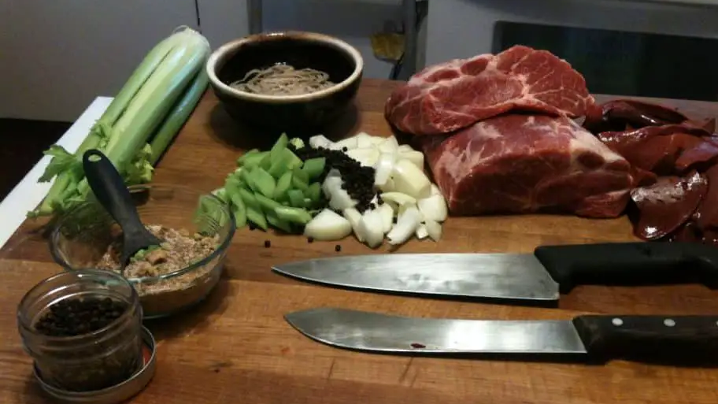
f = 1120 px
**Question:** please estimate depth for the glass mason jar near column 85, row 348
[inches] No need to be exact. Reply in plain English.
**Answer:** The glass mason jar near column 85, row 348 sits 26 inches from the camera.

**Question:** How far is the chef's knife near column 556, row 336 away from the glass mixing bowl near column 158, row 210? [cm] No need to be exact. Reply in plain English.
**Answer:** The Euclidean distance from the chef's knife near column 556, row 336 to the glass mixing bowl near column 158, row 210 measures 32 centimeters.

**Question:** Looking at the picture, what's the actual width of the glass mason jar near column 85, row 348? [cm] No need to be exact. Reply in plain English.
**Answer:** The real-world width of the glass mason jar near column 85, row 348 is close to 8 centimeters.

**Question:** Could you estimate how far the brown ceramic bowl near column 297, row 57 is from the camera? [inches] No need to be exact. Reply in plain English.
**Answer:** In this image, the depth of the brown ceramic bowl near column 297, row 57 is roughly 39 inches.

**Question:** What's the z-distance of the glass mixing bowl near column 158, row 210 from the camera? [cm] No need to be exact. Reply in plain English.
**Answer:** From the viewpoint of this photo, the glass mixing bowl near column 158, row 210 is 84 centimeters away.

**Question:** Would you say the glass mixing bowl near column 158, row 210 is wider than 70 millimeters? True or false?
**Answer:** true

